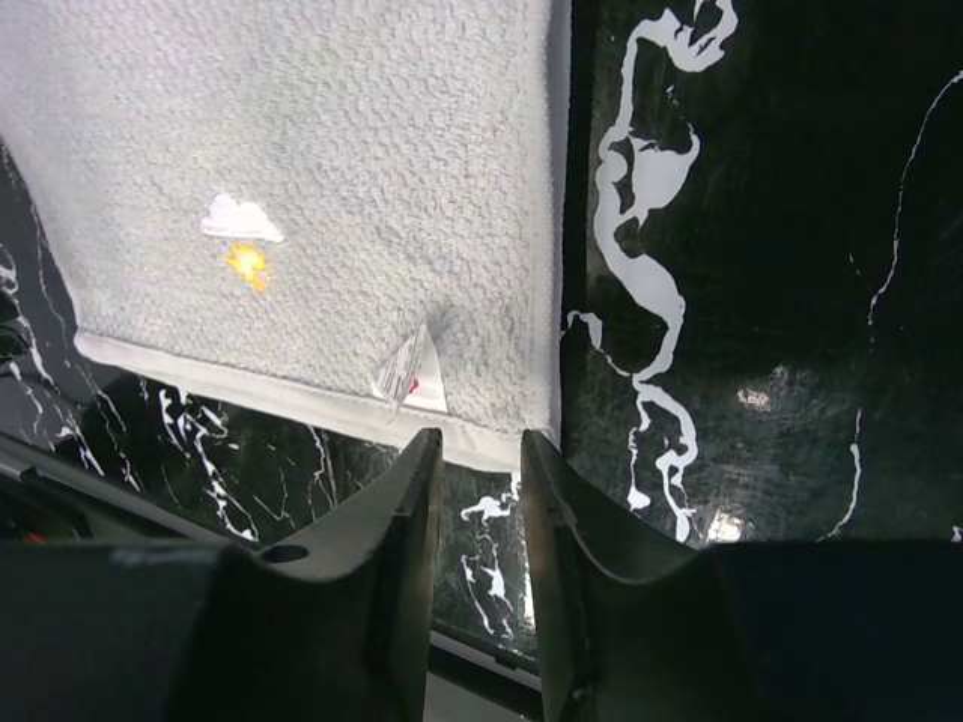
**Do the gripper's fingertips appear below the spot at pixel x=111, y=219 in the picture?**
Yes

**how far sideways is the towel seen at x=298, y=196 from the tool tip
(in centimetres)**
Left by 5.9 centimetres

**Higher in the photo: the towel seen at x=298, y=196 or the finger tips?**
The towel seen at x=298, y=196

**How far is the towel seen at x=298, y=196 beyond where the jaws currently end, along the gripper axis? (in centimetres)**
8.4 centimetres

